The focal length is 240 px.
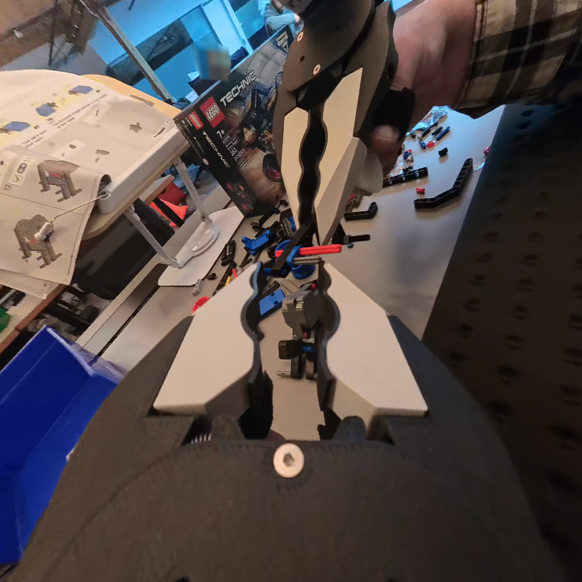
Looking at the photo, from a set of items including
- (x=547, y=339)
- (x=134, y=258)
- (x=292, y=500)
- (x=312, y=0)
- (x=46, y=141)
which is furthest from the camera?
(x=134, y=258)

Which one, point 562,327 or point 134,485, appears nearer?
point 134,485

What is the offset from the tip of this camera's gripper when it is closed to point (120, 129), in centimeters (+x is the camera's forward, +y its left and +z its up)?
(25.0, 28.0, 25.0)

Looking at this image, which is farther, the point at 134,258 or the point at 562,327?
the point at 134,258

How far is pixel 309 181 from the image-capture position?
6.60 inches

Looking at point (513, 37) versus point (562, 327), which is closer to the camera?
point (562, 327)

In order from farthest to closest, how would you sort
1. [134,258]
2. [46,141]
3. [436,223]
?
[134,258], [46,141], [436,223]

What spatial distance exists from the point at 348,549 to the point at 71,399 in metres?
0.532

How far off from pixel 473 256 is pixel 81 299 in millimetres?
3787

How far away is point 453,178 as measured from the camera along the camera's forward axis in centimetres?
27.5

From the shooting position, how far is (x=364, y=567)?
0.037 meters

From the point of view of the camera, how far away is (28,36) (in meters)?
4.531

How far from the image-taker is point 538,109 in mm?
247

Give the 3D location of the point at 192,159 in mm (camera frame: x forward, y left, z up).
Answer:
(3661, 1470, 1966)

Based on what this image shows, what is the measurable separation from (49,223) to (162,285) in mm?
210

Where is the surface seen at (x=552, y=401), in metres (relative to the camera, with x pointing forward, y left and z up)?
(0.122, -0.130, -0.055)

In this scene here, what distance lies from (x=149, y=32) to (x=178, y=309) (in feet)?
24.639

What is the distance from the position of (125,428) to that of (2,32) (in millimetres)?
7873

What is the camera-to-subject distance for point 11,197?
12.03 inches

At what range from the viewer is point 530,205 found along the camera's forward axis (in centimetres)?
19.0

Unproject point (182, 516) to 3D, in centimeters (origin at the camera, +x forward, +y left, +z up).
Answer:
(4.2, 1.9, -3.9)

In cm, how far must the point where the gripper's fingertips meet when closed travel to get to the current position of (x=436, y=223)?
18.7

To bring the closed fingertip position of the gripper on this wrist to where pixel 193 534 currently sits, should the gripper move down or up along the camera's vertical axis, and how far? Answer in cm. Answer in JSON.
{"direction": "down", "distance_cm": 5.6}

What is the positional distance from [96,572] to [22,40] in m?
8.172

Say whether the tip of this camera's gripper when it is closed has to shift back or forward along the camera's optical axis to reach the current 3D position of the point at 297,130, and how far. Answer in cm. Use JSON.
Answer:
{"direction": "forward", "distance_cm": 1.9}

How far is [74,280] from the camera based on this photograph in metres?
1.249

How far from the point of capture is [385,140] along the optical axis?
5.81 inches
